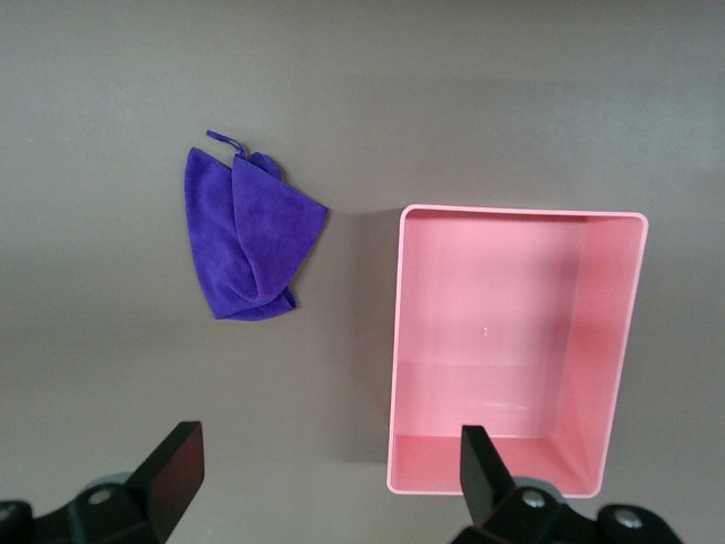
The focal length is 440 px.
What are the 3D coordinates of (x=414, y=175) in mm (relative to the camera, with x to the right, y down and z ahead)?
(57, -115, 510)

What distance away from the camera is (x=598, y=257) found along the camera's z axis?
0.499m

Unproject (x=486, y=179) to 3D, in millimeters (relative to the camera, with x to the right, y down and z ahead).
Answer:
(141, -110, 510)

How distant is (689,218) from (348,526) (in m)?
0.602

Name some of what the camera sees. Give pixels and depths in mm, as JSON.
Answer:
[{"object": "empty pink bin", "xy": [499, 329], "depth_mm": 548}]

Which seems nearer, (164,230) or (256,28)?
(256,28)

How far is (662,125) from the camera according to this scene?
497 millimetres

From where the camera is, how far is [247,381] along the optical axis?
1.869ft

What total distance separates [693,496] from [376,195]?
60.8 centimetres

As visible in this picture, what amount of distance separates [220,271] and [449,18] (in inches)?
14.97

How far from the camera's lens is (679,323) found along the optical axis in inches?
21.68

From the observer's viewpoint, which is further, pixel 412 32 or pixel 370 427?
pixel 370 427

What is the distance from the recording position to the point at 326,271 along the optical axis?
1.762 feet

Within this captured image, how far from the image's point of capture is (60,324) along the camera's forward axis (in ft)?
1.811

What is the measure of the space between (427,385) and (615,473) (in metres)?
0.298

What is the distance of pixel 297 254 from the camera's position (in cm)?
51.7

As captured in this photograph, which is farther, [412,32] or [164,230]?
[164,230]

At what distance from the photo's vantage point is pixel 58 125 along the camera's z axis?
19.58 inches
